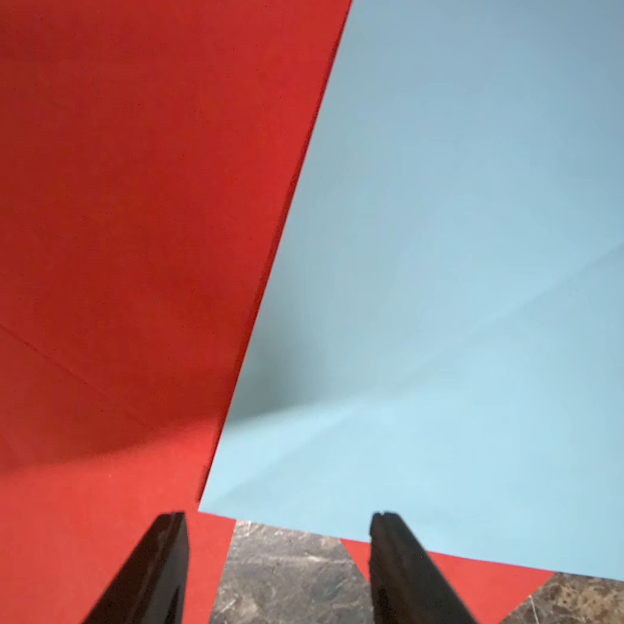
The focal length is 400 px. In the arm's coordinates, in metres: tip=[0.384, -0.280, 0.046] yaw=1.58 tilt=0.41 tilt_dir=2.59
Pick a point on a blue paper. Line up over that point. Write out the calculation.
Blue paper: pixel (550, 152)
Where the gripper would land: (255, 466)
Error right in the image ≈ 0.098 m
Error up in the image ≈ 0.092 m
Image right, in the arm's axes = (cos(yaw), sin(yaw)) = (cos(1.58), sin(1.58)) = (-0.009, 1.000)
Image up, in the arm's axes = (-sin(yaw), cos(yaw)) = (-1.000, -0.009)
Move = error right · image right + error up · image up = 0.098 · (-0.009, 1.000) + 0.092 · (-1.000, -0.009) = (-0.093, 0.097) m
Target = tip + move = (0.384, -0.280) + (-0.093, 0.097) = (0.291, -0.183) m
Distance to move = √((-0.093)² + 0.097²) = 0.134 m
Lined up to begin with (within 0.02 m)? 0.134 ≥ 0.02, so no
